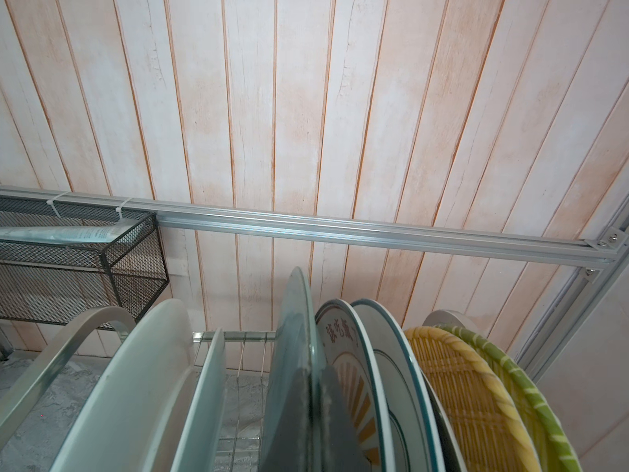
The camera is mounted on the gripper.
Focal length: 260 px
1. What's the along-axis gap between the gripper tips and the woven yellow plate located at column 494, row 441? Reply in plain English.
Only counting the approach direction, the woven yellow plate located at column 494, row 441 is forward of the fingertip plane by 2.2cm.
2. In the camera's picture, would you move the gripper up or down to point at the woven yellow plate located at column 494, row 441? Reply in plain English.
To point right at the woven yellow plate located at column 494, row 441, the image-frame shift for the gripper is down.
3. Does the woven yellow plate located at column 494, row 441 sit on the left-hand side of the gripper in this picture?
No
